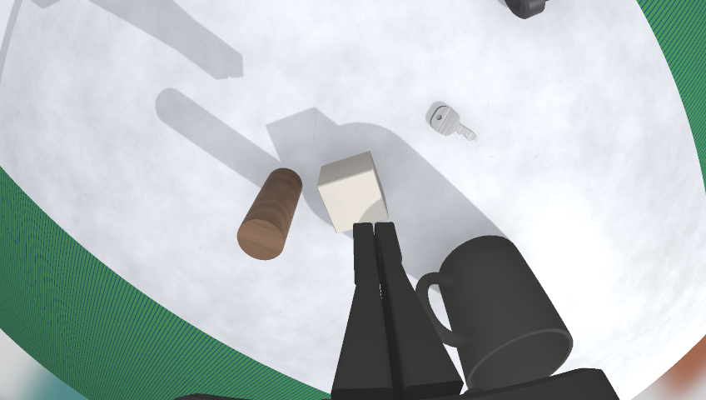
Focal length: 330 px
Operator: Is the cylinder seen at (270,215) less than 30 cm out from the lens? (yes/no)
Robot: yes
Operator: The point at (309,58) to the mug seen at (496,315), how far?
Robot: 21.2 cm
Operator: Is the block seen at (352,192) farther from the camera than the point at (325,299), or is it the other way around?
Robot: the point at (325,299)
